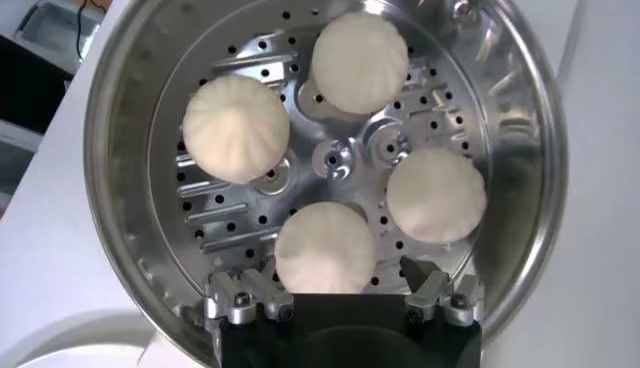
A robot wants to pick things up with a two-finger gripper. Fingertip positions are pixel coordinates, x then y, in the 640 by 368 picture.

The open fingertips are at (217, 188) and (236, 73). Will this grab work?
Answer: Yes

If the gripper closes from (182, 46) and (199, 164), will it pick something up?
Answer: No

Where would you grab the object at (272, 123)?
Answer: [[181, 160], [293, 105]]

